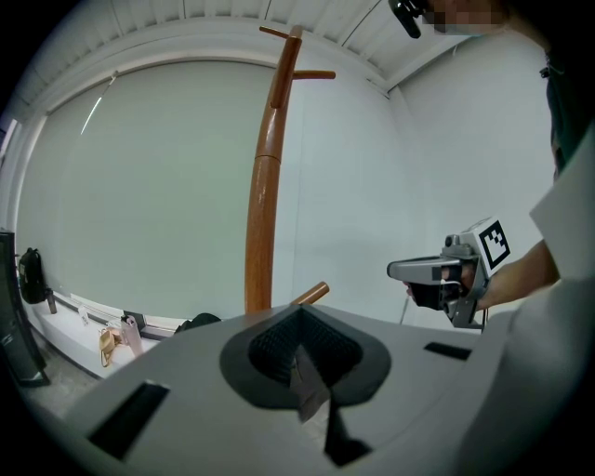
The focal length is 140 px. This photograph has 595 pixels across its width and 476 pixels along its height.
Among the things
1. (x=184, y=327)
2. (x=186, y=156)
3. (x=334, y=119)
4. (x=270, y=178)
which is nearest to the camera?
(x=270, y=178)

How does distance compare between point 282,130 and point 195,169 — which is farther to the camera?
point 195,169

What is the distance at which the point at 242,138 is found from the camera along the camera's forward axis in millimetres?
628

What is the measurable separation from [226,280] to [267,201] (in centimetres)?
63.6

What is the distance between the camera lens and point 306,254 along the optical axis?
59.9cm

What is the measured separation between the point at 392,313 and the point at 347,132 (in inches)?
49.35

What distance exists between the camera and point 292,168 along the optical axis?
565 mm

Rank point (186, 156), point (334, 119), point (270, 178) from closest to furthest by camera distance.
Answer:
point (270, 178) < point (186, 156) < point (334, 119)

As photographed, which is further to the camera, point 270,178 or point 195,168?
point 195,168

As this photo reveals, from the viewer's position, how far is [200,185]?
570mm

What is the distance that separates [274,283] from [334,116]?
0.947m

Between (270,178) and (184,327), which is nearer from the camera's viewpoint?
(270,178)

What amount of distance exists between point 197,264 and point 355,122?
4.007 ft

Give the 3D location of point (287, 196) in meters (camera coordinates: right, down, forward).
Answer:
(-0.042, -0.170, 0.561)

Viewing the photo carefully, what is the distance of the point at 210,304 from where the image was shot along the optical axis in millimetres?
607

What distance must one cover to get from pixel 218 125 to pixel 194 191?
1.306 feet

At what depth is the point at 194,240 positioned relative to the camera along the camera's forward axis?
1.881ft

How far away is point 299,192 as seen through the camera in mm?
587

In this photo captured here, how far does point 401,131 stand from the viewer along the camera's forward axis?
2.887ft

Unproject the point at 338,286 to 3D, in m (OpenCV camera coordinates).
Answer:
(0.203, 0.244, 0.663)

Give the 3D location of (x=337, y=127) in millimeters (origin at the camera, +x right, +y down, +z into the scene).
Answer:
(226, -626, 660)

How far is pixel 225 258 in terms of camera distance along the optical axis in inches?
24.76

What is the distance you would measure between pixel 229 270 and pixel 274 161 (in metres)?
0.630
